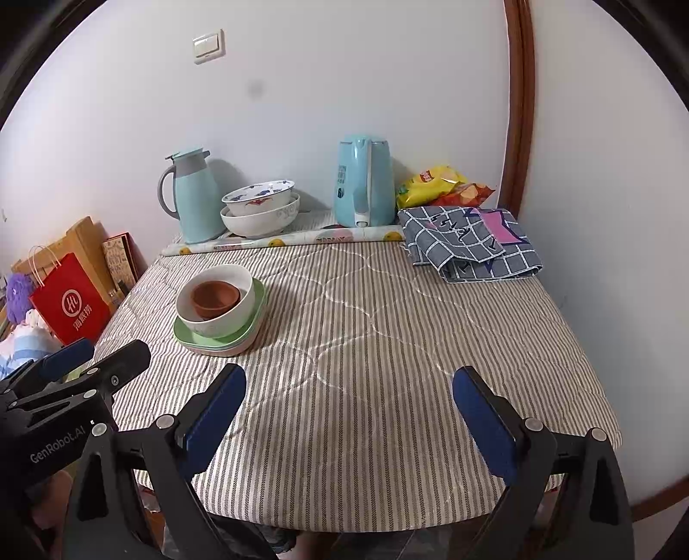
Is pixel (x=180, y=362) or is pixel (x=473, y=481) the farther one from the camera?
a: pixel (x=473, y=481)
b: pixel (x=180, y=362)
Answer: b
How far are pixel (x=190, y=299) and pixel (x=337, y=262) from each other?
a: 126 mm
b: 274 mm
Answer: b
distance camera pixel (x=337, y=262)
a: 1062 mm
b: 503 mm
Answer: b
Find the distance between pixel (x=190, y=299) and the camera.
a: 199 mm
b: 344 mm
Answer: b
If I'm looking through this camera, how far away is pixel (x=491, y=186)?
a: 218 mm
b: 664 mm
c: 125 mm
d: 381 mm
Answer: b
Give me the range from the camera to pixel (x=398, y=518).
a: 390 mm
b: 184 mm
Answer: b
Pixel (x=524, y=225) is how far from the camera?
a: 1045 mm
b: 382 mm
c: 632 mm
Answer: c
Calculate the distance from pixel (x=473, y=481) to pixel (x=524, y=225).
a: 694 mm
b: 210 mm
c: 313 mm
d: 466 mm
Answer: a
